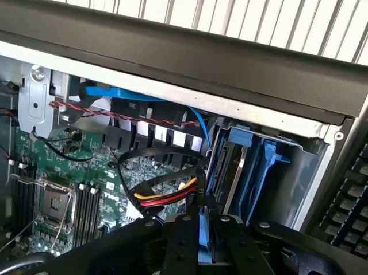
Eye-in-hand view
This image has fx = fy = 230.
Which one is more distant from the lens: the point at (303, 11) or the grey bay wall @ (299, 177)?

point at (303, 11)

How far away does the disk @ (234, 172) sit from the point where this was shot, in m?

0.174

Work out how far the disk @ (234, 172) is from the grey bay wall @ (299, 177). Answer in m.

0.056

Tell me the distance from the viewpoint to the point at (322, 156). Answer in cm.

14.4

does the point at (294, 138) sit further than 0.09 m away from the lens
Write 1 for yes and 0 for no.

1

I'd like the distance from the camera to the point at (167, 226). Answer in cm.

10.3

